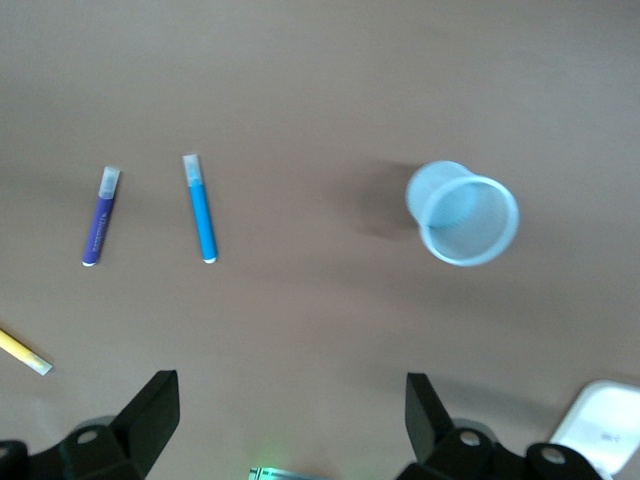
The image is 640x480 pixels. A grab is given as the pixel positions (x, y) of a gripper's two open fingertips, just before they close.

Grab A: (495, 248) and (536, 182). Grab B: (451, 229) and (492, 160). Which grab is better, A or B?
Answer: B

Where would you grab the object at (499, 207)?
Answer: [[405, 225], [433, 221]]

